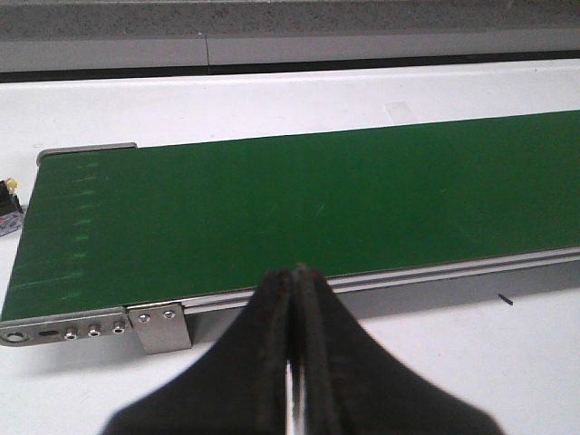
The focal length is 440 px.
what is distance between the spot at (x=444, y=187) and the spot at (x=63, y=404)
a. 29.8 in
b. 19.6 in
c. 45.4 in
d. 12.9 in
d
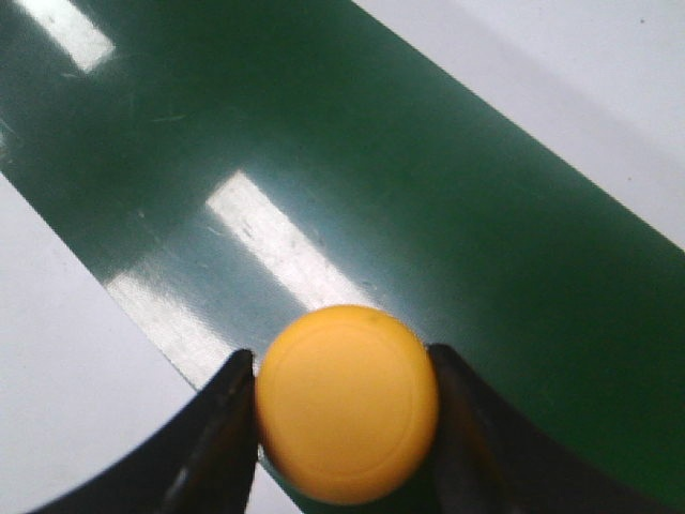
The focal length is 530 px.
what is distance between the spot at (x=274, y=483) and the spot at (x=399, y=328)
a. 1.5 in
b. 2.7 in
a
